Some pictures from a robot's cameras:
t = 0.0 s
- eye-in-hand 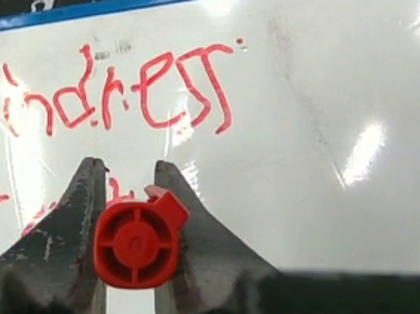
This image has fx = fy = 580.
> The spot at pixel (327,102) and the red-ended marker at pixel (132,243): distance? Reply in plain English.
roughly 14.7 centimetres
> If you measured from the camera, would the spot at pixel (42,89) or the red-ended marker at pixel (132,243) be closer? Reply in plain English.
The nearer one is the red-ended marker at pixel (132,243).
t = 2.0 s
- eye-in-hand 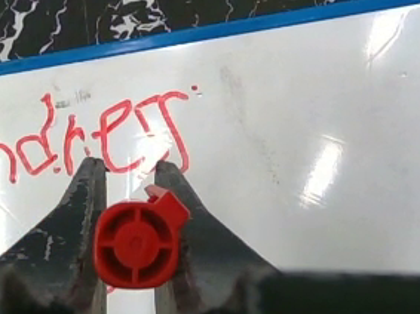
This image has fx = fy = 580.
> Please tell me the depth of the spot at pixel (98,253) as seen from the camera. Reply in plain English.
Its depth is about 8.9 centimetres.
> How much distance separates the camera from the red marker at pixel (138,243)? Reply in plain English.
Its depth is about 9.4 centimetres.
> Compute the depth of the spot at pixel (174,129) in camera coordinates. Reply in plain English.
Close to 23.7 centimetres.
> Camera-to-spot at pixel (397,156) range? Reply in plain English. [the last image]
23.4 centimetres.
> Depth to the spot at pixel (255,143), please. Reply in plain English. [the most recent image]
About 23.6 centimetres.
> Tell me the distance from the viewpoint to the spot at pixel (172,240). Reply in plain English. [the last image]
9.4 centimetres or so.
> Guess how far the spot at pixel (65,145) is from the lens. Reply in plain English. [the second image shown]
It's roughly 24.1 centimetres from the lens.
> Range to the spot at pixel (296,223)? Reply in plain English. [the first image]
Depth: 23.2 centimetres.
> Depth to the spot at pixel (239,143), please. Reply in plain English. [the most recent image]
Somewhere near 23.7 centimetres.
